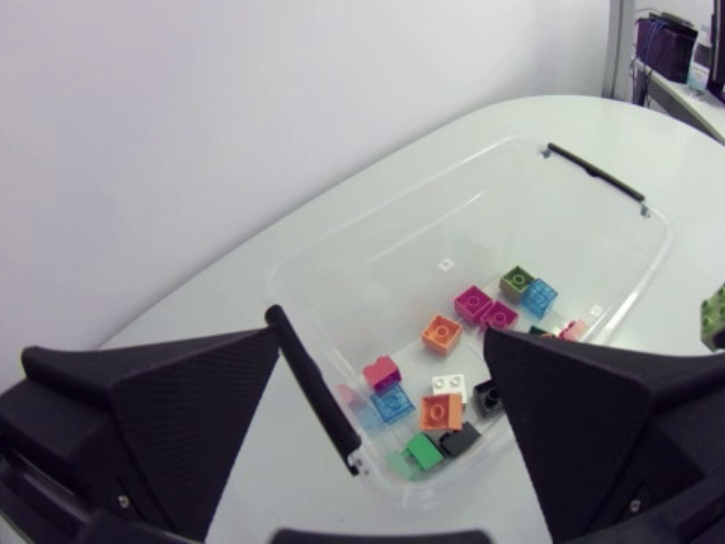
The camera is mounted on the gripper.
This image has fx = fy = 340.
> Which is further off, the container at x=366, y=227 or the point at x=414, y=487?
container at x=366, y=227
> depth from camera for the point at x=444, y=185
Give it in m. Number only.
0.279
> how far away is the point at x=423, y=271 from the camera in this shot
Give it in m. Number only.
0.323
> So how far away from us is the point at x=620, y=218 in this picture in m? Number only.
0.229
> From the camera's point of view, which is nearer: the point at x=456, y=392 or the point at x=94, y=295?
point at x=456, y=392
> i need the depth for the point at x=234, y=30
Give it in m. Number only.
0.355
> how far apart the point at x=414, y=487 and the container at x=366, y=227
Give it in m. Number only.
0.186
